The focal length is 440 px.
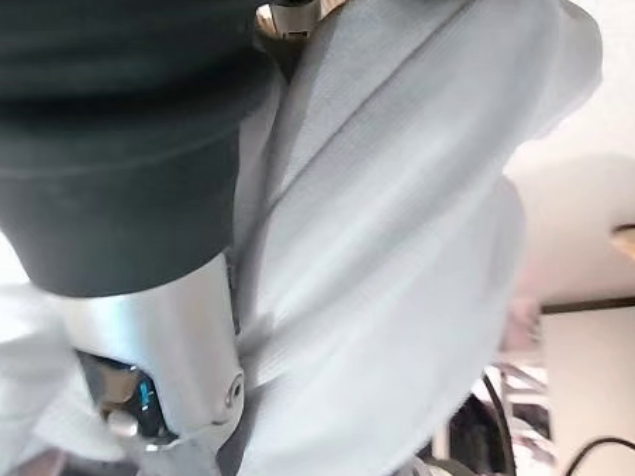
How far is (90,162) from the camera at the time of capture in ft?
0.244

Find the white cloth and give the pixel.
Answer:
(390, 213)

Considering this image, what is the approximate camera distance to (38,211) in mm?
82

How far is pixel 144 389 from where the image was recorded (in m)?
0.102

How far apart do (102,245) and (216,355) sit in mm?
34

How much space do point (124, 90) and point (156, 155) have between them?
0.46 inches

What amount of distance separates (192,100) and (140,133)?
0.011 meters

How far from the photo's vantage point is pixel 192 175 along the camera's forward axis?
0.278 ft

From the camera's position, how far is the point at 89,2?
0.262 feet

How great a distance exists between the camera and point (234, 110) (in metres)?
0.083

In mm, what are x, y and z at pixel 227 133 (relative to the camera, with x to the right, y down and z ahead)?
(-17, -20, 85)

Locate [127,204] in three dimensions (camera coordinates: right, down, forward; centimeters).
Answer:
(-3.6, -0.6, 8.3)

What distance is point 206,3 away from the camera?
0.243 ft

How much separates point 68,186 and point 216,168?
1.03 inches

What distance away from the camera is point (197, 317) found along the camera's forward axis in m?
0.097
